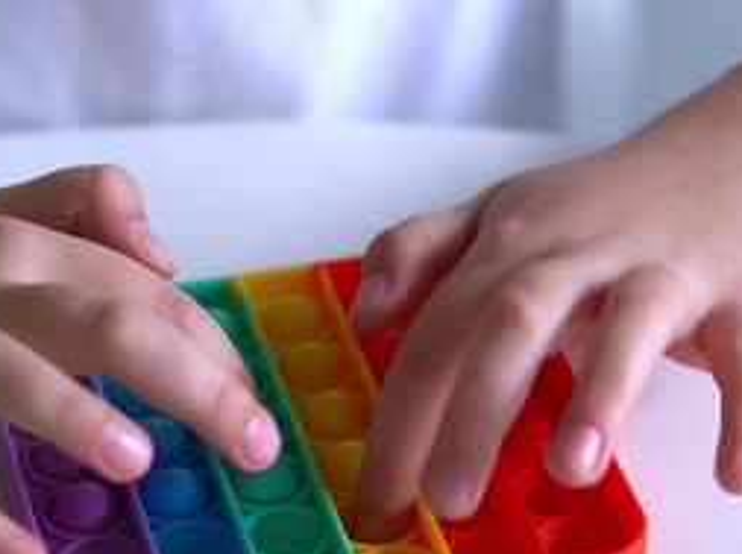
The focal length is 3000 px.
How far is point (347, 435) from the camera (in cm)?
63.9
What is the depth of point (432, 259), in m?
0.668
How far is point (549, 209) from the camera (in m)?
0.673
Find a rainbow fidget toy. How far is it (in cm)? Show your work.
Pixel: (283, 520)
Edges: (24, 520), (640, 514)
Apparent size = √((640 − 24)² + (520 − 514)²) = 616 px
Real size ≈ 12.5 cm
Distance = focal length × real size ÷ apparent size = 3000 × 12.5 ÷ 616 = 60.9 cm
